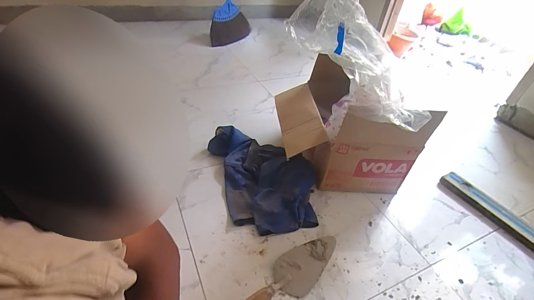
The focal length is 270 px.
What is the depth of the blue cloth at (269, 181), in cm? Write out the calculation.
Edge pixels: (217, 128), (318, 224)
True size: about 40.7 cm
Size in pixels = sqrt((318 - 217)^2 + (224 - 128)^2) = 139 px
Depth = focal length * true size / size in pixels = 270 * 40.7 / 139 = 79.1 cm
